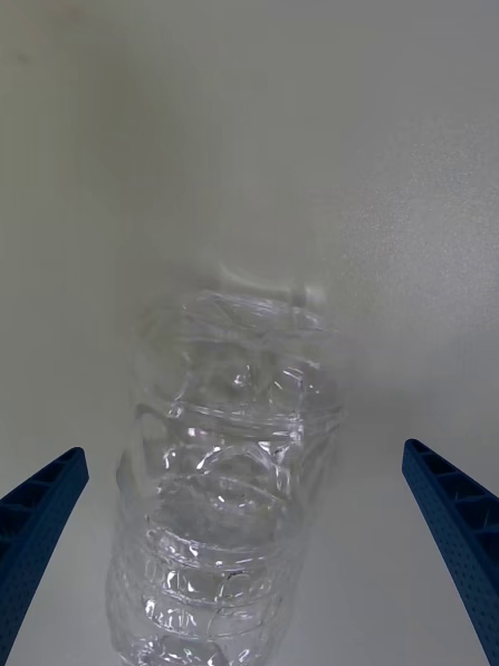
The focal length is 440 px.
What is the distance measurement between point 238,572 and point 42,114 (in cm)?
17.5

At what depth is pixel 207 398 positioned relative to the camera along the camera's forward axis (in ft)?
0.506

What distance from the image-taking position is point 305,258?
0.143 meters

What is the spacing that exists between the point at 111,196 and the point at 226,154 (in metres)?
0.041

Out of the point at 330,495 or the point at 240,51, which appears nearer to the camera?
the point at 240,51

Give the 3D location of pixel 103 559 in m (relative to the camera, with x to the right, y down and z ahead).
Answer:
(-0.060, 0.093, 0.180)

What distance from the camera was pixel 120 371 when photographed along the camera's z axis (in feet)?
0.523

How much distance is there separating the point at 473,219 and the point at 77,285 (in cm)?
13.1

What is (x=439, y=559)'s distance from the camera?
157 mm

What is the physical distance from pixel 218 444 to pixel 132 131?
4.29 inches

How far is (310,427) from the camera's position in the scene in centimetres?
15.2

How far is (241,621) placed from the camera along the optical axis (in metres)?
0.171

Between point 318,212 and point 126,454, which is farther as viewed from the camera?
point 126,454

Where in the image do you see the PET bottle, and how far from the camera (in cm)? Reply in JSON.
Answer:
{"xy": [228, 497], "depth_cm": 16.0}

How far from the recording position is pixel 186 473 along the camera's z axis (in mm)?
162

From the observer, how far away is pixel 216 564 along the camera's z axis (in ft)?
0.541

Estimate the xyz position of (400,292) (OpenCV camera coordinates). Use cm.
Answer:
(4.8, -1.3, 13.9)
